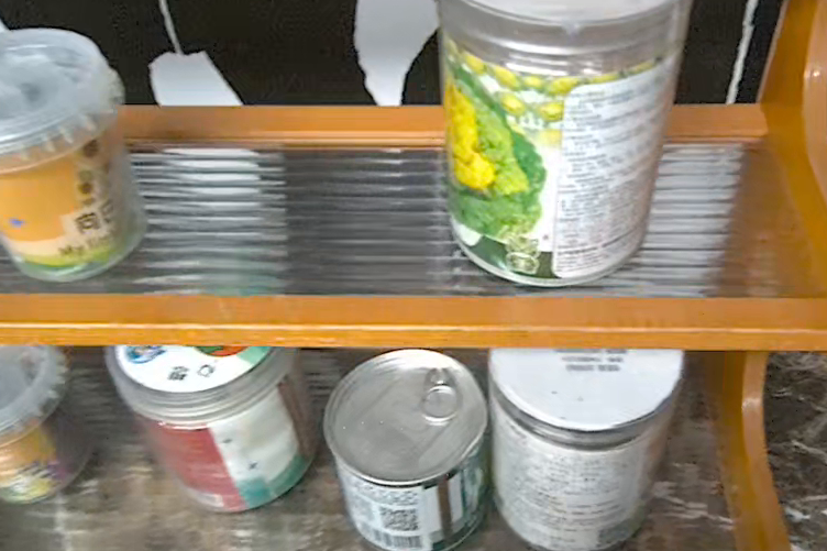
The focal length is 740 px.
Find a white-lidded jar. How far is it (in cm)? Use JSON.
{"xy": [580, 426], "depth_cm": 29.4}
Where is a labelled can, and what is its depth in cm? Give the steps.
Pixel: (404, 426)
Endpoints: (338, 473), (486, 432)
Size in pixels = √((486 - 338)² + (473 - 432)²) = 154 px
True size ≈ 6.8 cm
Distance from the camera = focal length · true size / size in pixels = 740 · 6.8 / 154 = 32.7 cm
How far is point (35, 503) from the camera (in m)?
0.405
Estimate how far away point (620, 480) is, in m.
0.324
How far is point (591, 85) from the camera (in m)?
0.227
